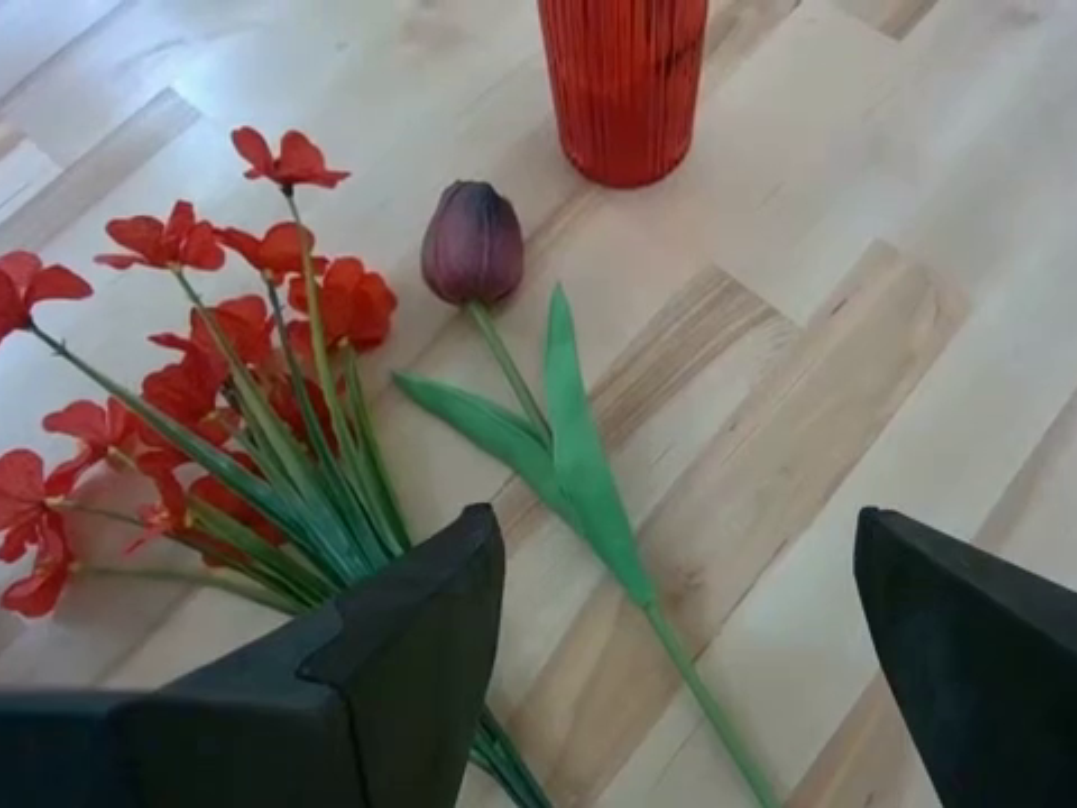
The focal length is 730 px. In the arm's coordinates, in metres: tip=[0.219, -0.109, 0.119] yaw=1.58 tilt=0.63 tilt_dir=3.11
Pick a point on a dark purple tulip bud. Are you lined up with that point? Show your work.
Dark purple tulip bud: at (474, 239)
Spot straight below the gripper: (640, 578)
Gap right in the image ≈ -0.054 m
Gap up in the image ≈ 0.110 m
Image right, in the arm's axes = (cos(yaw), sin(yaw)) = (cos(1.58), sin(1.58)) = (-0.009, 1.000)
Image up, in the arm's axes = (-sin(yaw), cos(yaw)) = (-1.000, -0.009)
Move = gap right × image right + gap up × image up = -0.054 × (-0.009, 1.000) + 0.110 × (-1.000, -0.009) = (-0.110, -0.055) m
Target = tip + move = (0.219, -0.109) + (-0.110, -0.055) = (0.109, -0.164) m
Length of the move = √((-0.110)² + (-0.055)²) = 0.123 m
Lined up (within 0.02 m)? 0.123 ≥ 0.02, so no
